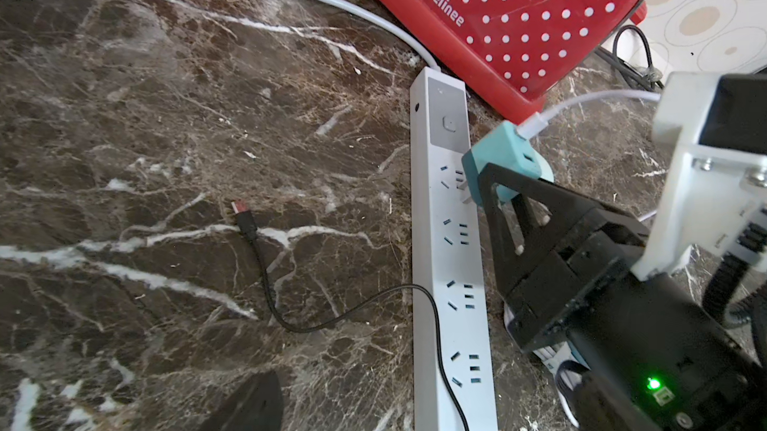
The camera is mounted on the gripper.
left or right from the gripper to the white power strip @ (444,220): Right.
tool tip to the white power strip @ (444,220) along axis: 157 mm.
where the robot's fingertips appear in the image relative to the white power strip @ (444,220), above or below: Below.
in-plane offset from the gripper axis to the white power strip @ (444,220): Right by 15 mm / down by 45 mm.
